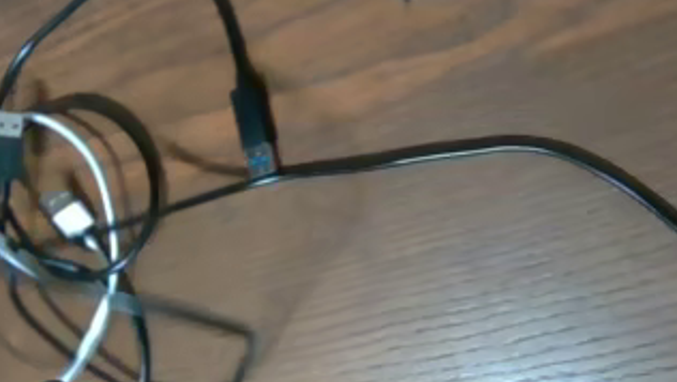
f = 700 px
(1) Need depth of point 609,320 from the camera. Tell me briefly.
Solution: About 252 millimetres.
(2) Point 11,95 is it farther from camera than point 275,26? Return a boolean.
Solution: True
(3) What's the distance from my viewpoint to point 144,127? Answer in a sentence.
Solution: It's 337 millimetres away.
